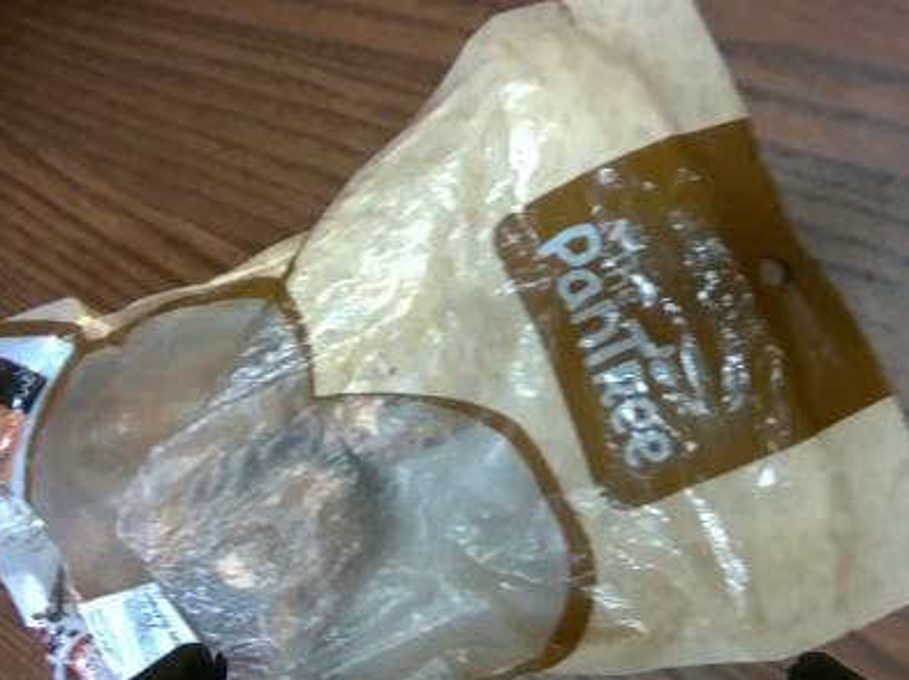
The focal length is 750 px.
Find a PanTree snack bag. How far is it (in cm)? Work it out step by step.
Pixel: (496, 447)
Opposite edges: (77, 631), (807, 258)
Apparent size = √((807 − 77)² + (631 − 258)²) = 820 px
Actual size ≈ 19.8 cm
Distance from the camera = focal length × actual size / apparent size = 750 × 19.8 / 820 = 18.1 cm
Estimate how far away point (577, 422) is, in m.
0.162
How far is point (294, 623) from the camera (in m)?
0.175
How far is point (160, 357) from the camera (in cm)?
18.4
